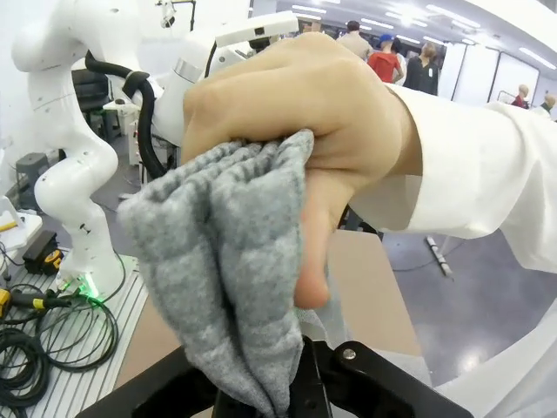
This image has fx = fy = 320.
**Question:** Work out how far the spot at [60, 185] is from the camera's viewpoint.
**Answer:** About 55.1 cm

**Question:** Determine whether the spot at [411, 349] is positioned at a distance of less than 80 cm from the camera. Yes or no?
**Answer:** Yes

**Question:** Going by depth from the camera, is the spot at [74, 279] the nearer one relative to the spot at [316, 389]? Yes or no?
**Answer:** No

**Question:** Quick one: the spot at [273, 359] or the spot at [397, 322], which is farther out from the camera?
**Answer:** The spot at [397, 322]

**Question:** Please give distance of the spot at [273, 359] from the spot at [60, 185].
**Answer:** About 67.1 cm

